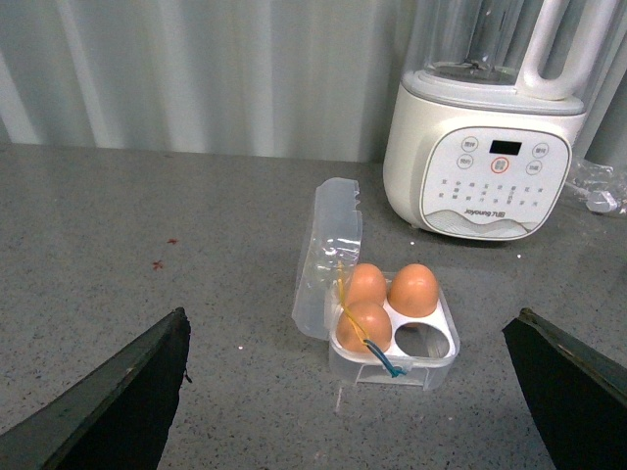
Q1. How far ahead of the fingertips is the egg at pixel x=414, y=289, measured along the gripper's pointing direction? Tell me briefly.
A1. About 17.7 centimeters along the axis.

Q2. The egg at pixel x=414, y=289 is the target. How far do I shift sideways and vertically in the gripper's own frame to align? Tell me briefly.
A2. Go 7.4 centimeters to the right and 12.3 centimeters down.

